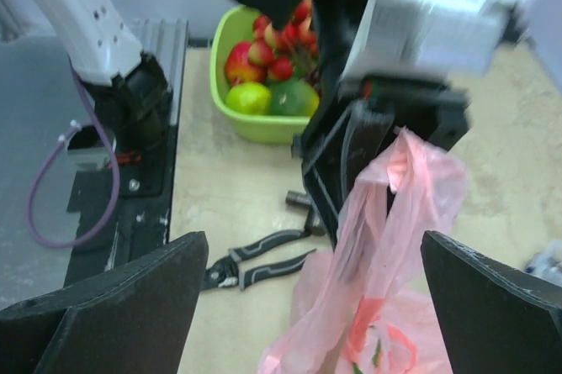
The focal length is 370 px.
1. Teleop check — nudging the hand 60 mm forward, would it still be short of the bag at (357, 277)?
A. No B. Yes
A.
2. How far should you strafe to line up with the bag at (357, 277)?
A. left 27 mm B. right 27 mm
B.
